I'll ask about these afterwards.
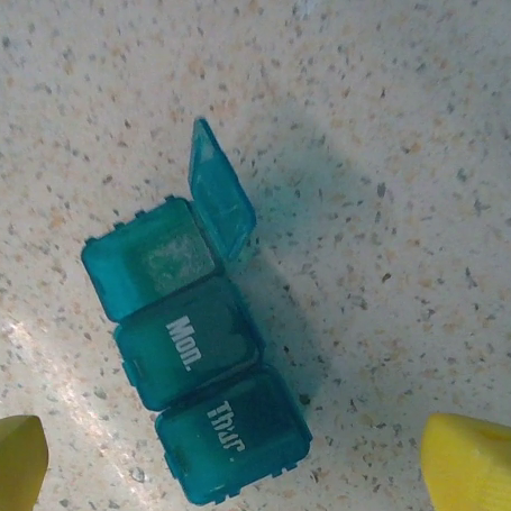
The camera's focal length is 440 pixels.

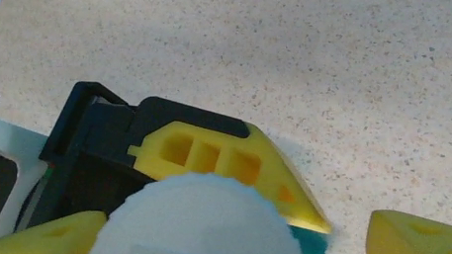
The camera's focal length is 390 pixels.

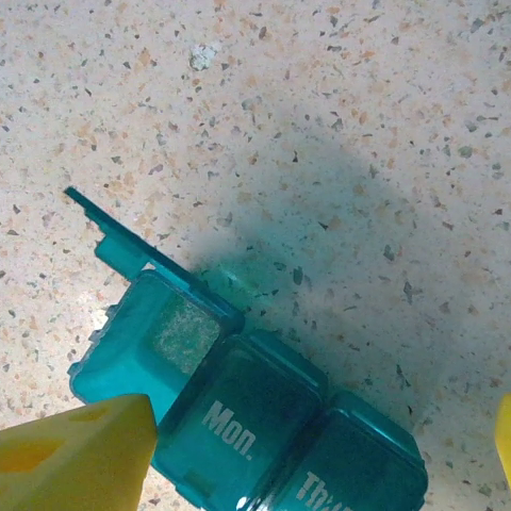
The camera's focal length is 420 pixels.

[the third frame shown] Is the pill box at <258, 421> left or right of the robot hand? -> To bring the tool in line with the pill box at <258, 421>, nudge it left.
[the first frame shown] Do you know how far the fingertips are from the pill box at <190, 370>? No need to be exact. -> The pill box at <190, 370> lies roughly 0.04 m from the fingertips.
